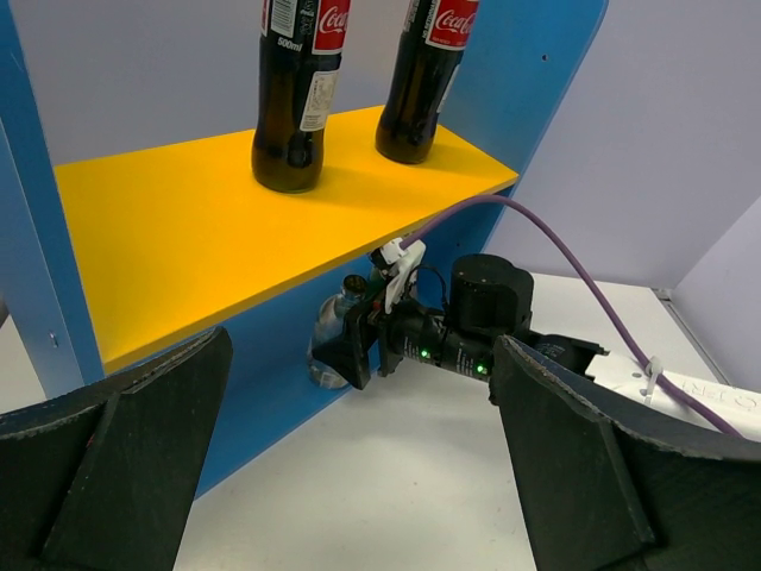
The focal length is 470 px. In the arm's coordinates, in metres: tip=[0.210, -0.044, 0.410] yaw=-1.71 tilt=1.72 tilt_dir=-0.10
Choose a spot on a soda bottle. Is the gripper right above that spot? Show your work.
Soda bottle: at (440, 24)
Going straight down, the gripper lands at: (300, 507)
Offset right in the image ≈ 0.049 m
Offset up in the image ≈ 0.369 m
Image right, in the arm's axes = (cos(yaw), sin(yaw)) = (cos(-1.71), sin(-1.71)) = (-0.139, -0.990)
Image up, in the arm's axes = (-sin(yaw), cos(yaw)) = (0.990, -0.139)
Move = offset right × image right + offset up × image up = 0.049 × (-0.139, -0.990) + 0.369 × (0.990, -0.139) = (0.358, -0.100) m
Target = tip + move = (0.210, -0.044) + (0.358, -0.100) = (0.568, -0.144) m
Distance to move = √(0.358² + (-0.100)²) = 0.372 m
Lined up (within 0.02 m)? 0.372 ≥ 0.02, so no
